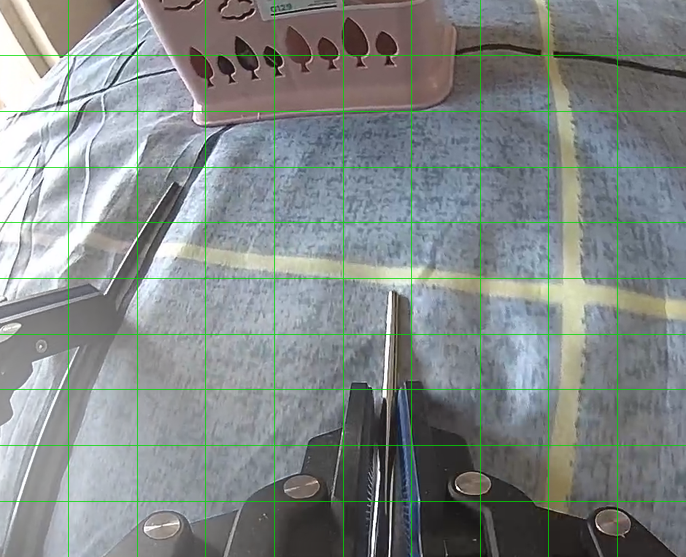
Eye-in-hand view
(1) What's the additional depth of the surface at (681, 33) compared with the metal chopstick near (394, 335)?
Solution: 6.3 centimeters
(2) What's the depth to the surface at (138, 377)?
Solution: 15.4 centimeters
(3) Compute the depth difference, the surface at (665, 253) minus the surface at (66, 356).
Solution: -4.3 centimeters
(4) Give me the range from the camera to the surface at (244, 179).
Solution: 19.7 centimeters
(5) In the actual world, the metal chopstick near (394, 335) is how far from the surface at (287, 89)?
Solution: 14.5 centimeters
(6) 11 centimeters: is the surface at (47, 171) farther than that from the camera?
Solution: yes
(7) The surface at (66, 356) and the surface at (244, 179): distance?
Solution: 11.4 centimeters
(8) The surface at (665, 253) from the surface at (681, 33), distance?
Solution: 20.4 centimeters
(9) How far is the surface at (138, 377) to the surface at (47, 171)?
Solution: 21.2 centimeters
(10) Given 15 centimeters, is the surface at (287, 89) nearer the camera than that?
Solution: no
